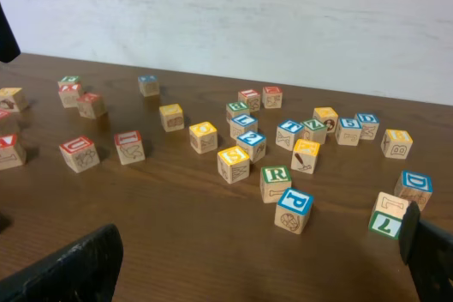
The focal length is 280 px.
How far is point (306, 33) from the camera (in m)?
0.542
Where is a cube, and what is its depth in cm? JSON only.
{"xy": [292, 213], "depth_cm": 27.2}
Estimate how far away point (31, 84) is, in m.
0.546
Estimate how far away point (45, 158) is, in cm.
36.3
